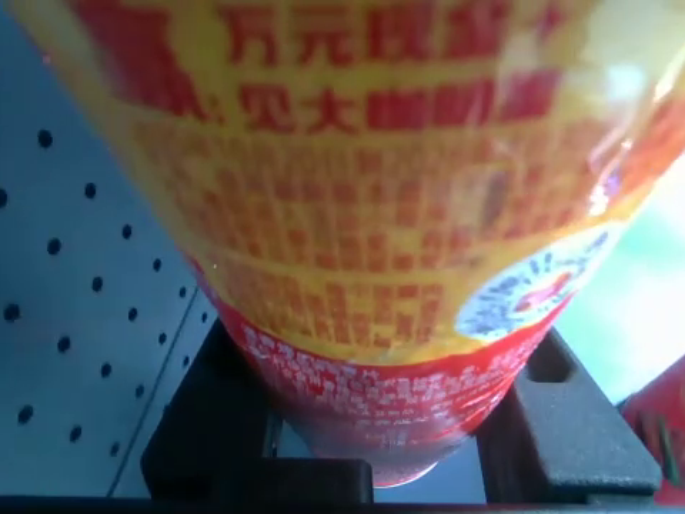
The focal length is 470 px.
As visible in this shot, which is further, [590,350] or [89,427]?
[590,350]

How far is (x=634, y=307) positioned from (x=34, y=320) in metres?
0.29

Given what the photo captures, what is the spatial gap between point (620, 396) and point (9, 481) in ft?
0.86

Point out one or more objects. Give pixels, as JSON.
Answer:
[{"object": "held can", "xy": [376, 244]}]

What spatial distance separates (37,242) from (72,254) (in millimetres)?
15

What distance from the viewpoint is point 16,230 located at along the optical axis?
5.43 inches

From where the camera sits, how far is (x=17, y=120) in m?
0.14

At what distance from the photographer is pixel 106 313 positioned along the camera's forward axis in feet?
0.58

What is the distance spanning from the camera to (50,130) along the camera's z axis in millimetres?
148

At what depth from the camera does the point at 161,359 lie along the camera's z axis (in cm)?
21.1

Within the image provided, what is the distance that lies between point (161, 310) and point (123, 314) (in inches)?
0.99

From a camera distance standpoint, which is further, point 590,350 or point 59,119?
point 590,350

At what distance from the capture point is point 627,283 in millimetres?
275

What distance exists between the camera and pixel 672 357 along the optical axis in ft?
0.81

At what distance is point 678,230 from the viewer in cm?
29.5

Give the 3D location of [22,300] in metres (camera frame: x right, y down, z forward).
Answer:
(-0.100, 0.014, 0.141)

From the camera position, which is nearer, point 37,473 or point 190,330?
point 37,473

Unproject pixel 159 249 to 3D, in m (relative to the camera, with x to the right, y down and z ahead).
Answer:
(-0.082, -0.003, 0.206)
